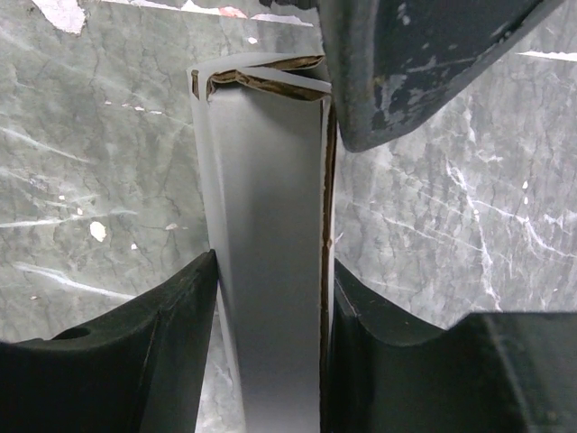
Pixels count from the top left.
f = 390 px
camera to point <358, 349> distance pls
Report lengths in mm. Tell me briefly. The distance from the camera to point <358, 349> is 70 mm.
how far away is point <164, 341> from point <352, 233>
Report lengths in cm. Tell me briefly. Point <352, 233> and point <164, 341> sit about 13.4 cm from each other.
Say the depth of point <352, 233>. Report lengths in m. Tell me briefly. Point <352, 233> sits 0.199 m from the camera.
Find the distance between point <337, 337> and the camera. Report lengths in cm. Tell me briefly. Point <337, 337> lies at roughly 9.2 cm from the camera.
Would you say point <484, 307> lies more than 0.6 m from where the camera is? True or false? false
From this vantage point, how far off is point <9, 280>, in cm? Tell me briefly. From the viewpoint of this photo, point <9, 280> is 15.1 cm away.
